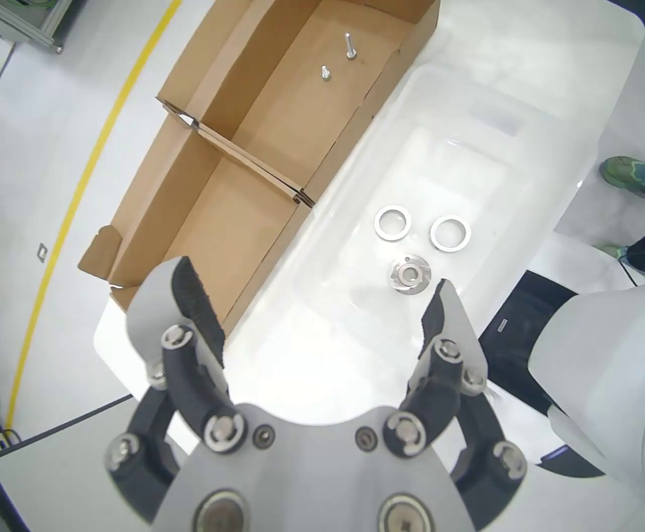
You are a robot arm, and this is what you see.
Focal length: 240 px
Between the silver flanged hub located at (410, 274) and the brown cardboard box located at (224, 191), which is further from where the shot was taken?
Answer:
It would be the brown cardboard box.
